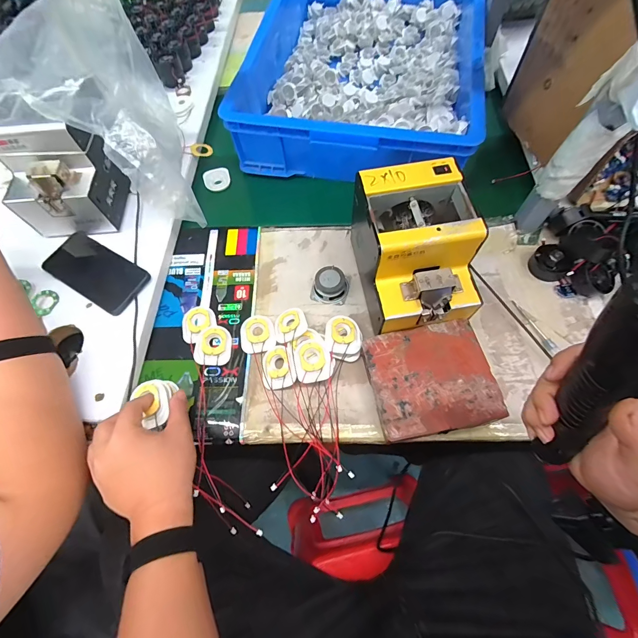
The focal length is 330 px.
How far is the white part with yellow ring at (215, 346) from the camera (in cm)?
46.7
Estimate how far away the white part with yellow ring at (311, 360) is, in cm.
44.3
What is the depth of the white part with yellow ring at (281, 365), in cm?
44.8
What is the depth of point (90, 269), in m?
0.497
